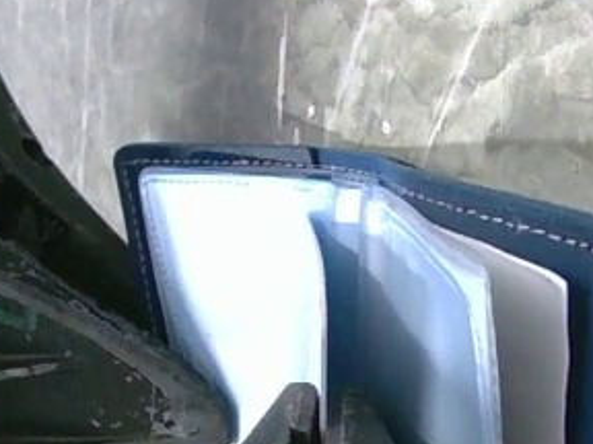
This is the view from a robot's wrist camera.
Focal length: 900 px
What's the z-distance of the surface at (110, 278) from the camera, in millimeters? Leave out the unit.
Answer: 217
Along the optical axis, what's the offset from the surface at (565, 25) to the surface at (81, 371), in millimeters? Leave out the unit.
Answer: 87
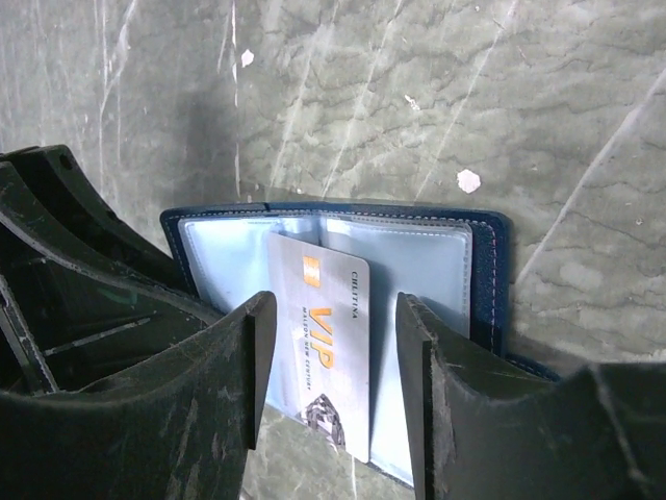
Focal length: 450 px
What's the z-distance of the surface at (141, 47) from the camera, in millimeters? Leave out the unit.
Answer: 252
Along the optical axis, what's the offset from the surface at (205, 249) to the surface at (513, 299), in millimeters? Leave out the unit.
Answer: -85
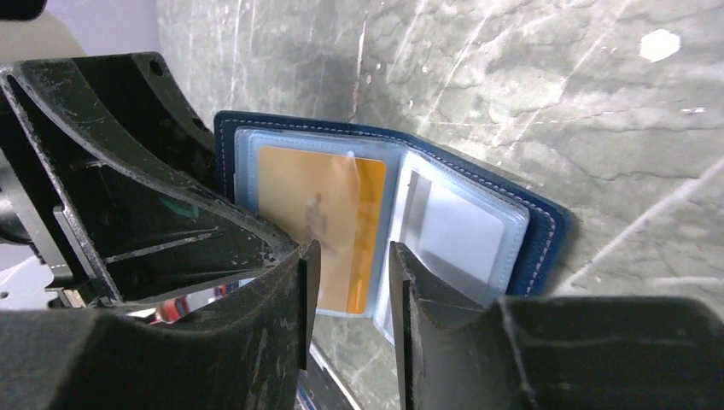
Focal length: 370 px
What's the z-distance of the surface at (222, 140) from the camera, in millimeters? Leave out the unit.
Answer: 156
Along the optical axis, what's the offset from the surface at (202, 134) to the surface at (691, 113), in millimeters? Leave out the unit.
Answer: -98
